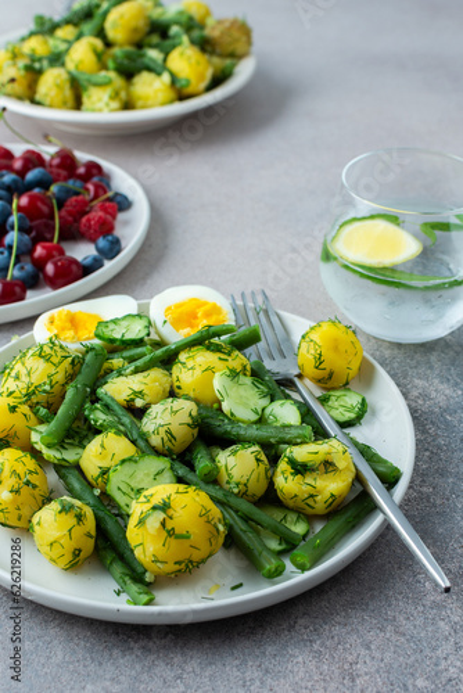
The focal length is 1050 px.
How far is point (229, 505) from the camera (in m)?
0.46
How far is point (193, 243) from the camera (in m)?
0.71
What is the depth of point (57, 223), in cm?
67.5
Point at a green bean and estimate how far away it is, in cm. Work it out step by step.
Location: (75, 397)
Opposite edges: (47, 446), (101, 347)
Apparent size = sqrt((101 - 47)**2 + (446 - 347)**2) = 113 px
Physical size ~ 5.3 cm
Depth = focal length * physical size / apparent size = 1050 * 5.3 / 113 = 49.2 cm
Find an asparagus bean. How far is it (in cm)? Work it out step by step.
Location: (194, 477)
Opposite edges: (97, 395), (295, 545)
Apparent size = sqrt((295 - 97)**2 + (545 - 395)**2) = 248 px
Physical size ~ 10.8 cm
Depth = focal length * physical size / apparent size = 1050 * 10.8 / 248 = 45.7 cm
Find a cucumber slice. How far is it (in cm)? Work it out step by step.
Location: (137, 478)
Opposite edges: (108, 494), (169, 462)
Apparent size = sqrt((169 - 108)**2 + (494 - 462)**2) = 69 px
Physical size ~ 3.0 cm
Depth = focal length * physical size / apparent size = 1050 * 3.0 / 69 = 45.7 cm
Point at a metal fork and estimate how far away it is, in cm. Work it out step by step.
Location: (290, 370)
Opposite edges: (232, 295), (448, 589)
Apparent size = sqrt((448 - 232)**2 + (589 - 295)**2) = 365 px
Physical size ~ 18.7 cm
Depth = focal length * physical size / apparent size = 1050 * 18.7 / 365 = 53.8 cm
